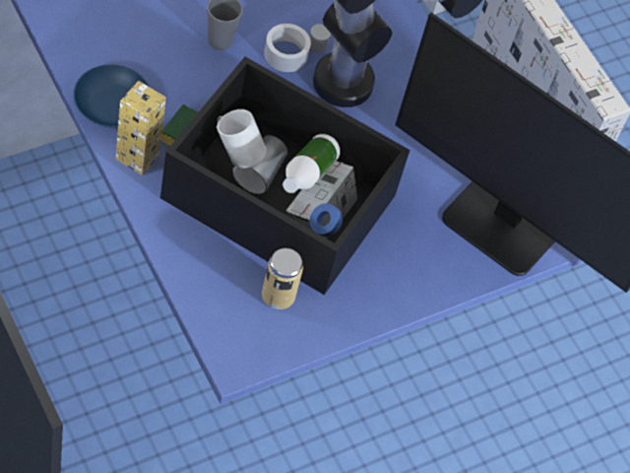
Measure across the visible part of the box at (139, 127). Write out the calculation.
Physical size: about 8.9 cm
Edge pixels: (118, 125), (161, 130)
Apparent size = sqrt((161 - 118)^2 + (130 - 125)^2) = 43 px
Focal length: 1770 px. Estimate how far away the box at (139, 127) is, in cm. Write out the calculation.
Depth = focal length * physical size / apparent size = 1770 * 8.9 / 43 = 366.3 cm
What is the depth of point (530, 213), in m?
3.648
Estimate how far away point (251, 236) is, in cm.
358.0
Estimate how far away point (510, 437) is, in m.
4.541
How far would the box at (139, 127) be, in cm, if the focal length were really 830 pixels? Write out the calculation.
Depth = focal length * physical size / apparent size = 830 * 8.9 / 43 = 171.8 cm
